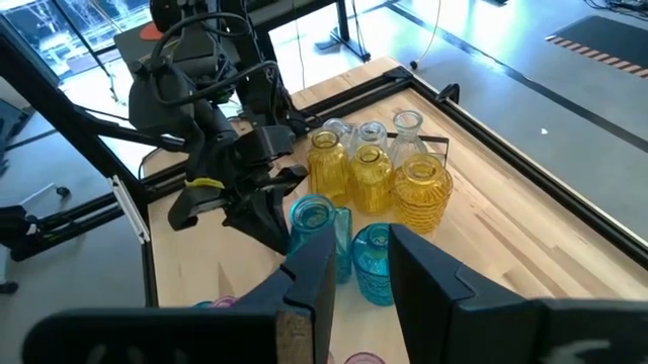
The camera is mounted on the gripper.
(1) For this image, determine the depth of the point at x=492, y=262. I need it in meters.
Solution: around 0.542 meters
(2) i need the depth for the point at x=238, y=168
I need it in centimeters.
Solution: around 36.2 centimeters
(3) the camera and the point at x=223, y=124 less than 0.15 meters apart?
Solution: nope
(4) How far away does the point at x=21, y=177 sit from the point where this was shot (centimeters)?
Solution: around 234.8 centimeters
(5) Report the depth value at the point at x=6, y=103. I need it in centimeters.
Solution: around 289.7 centimeters
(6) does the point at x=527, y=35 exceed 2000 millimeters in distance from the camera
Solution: yep
